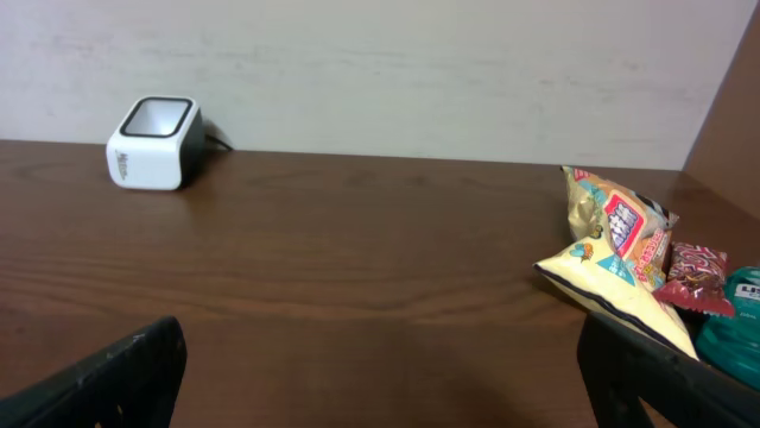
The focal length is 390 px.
<question>For alignment with the red wrapper, would you move the gripper left or right?</question>
<answer>right</answer>
